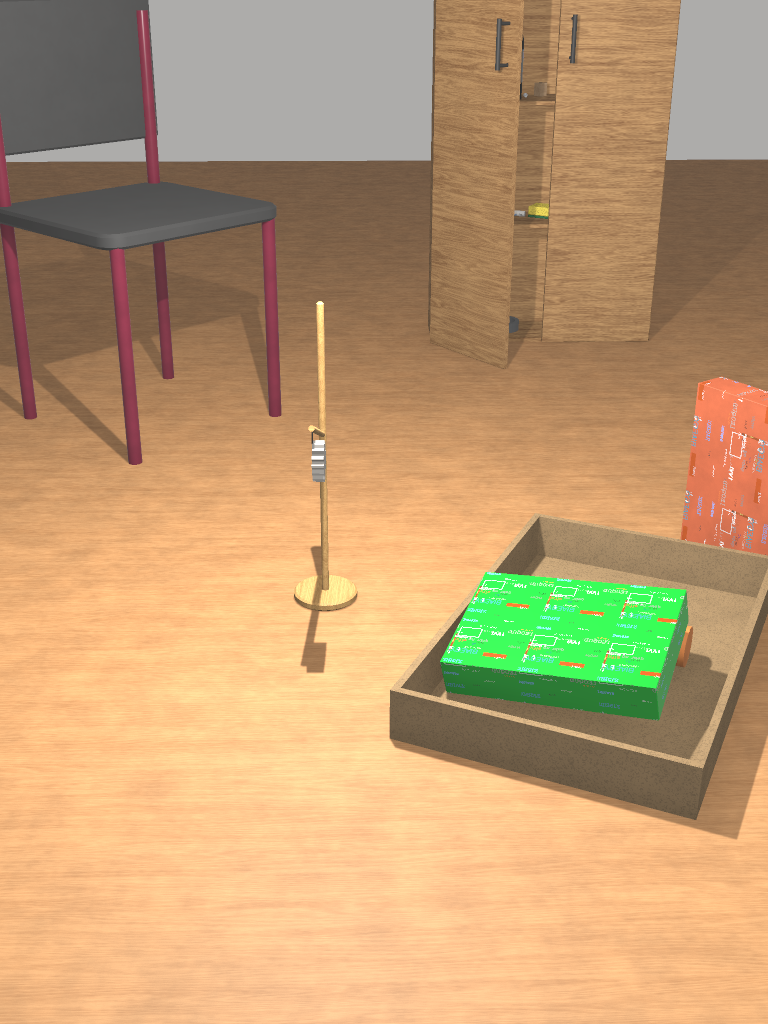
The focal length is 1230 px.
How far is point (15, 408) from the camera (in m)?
2.766
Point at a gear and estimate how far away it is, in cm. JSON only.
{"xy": [318, 461], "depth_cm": 165.9}
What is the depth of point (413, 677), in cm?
162.9
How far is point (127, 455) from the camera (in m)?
2.512
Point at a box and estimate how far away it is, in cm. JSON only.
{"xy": [568, 644], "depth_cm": 165.9}
